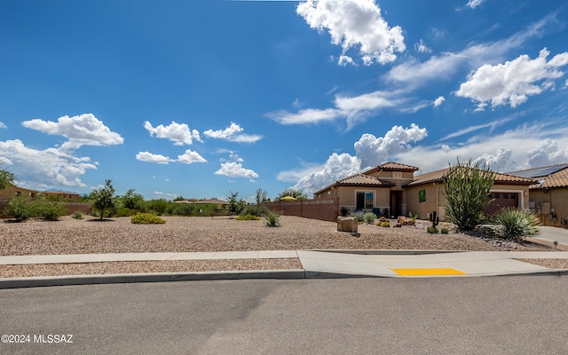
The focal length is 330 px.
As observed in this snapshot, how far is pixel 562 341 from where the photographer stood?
4.29m

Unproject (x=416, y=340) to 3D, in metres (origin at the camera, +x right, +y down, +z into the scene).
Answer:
(1.73, 2.13, 4.26)

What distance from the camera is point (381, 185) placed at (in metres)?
26.5

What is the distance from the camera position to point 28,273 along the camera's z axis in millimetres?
7410

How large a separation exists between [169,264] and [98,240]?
4666 mm

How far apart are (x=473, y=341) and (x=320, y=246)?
6997 mm

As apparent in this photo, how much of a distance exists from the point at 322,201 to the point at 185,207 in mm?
13371

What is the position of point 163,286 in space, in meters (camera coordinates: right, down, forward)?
(-2.52, 2.28, 6.82)

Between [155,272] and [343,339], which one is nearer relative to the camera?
[343,339]

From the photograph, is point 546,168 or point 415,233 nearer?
point 415,233

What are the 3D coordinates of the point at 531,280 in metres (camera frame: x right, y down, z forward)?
(5.88, 2.44, 7.76)

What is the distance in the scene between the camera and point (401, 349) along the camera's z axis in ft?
13.2

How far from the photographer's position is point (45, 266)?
322 inches

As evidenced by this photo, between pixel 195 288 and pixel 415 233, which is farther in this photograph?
pixel 415 233

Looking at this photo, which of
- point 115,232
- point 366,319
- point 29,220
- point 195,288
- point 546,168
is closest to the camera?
point 366,319

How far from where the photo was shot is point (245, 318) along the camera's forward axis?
5.04 meters

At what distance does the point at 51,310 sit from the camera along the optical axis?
5.36 m

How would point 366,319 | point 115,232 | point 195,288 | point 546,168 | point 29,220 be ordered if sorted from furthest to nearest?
point 546,168, point 29,220, point 115,232, point 195,288, point 366,319

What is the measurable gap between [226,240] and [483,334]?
8595 millimetres

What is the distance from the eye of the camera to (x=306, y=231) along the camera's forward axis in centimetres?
1345

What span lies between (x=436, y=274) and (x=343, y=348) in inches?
197

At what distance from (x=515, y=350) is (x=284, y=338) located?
2.86m

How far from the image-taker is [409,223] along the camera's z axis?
18172 millimetres
